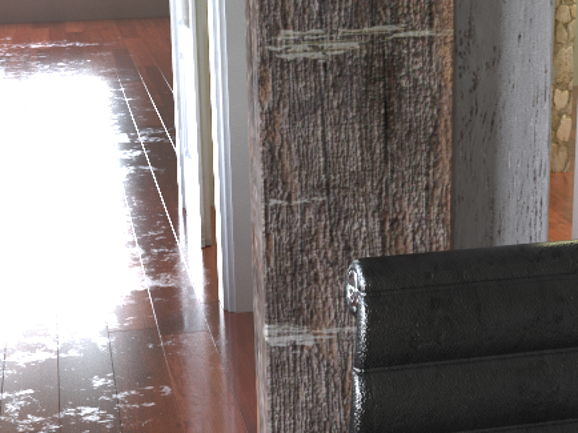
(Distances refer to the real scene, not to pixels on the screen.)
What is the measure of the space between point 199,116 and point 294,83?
2.99m

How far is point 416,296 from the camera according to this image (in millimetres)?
790

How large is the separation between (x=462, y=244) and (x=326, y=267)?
15 centimetres

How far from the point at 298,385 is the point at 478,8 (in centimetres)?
39

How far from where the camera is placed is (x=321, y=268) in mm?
1086

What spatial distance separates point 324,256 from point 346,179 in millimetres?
75

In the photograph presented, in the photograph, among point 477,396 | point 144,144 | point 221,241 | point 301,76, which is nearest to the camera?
point 477,396

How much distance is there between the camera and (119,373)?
10.3ft

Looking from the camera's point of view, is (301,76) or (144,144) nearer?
(301,76)

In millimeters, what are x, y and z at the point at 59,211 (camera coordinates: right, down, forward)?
(-901, -22, 4624)

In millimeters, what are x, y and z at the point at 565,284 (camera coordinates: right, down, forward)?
(189, 46, 809)

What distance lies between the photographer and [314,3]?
40.0 inches

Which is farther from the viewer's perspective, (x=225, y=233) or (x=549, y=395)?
(x=225, y=233)

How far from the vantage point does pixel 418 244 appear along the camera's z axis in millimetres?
1097

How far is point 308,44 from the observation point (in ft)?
3.36

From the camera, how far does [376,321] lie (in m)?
0.78

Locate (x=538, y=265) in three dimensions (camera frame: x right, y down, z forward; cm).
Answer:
(17, 3, 81)

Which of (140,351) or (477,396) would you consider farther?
(140,351)

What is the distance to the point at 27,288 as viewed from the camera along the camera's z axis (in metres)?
3.78

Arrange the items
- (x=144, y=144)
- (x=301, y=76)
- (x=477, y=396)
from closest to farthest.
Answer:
(x=477, y=396) < (x=301, y=76) < (x=144, y=144)

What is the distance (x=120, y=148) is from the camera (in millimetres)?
5640

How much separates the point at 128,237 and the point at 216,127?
1011 mm

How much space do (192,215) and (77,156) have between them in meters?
1.34
